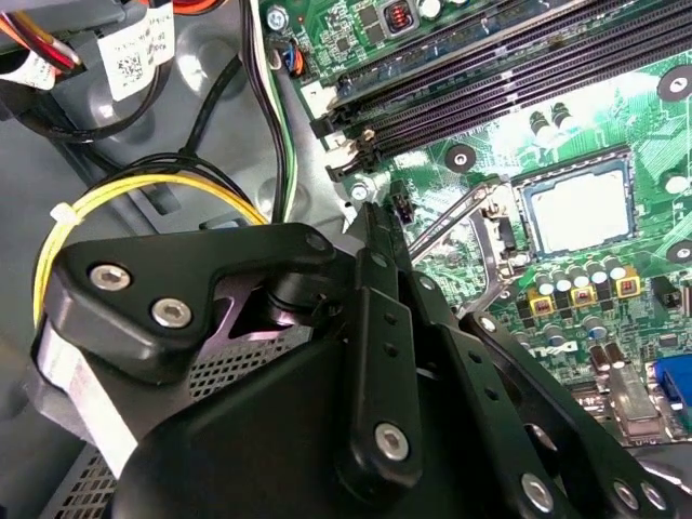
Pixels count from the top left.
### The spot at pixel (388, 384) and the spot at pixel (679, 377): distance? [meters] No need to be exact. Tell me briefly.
Just about 0.21 m.

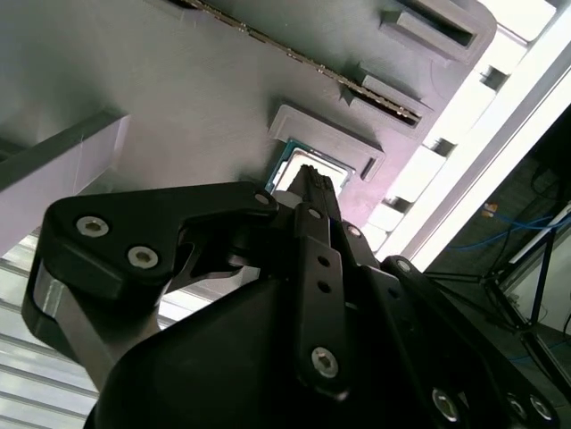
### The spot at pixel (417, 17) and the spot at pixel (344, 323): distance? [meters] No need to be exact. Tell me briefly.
Just about 0.12 m.

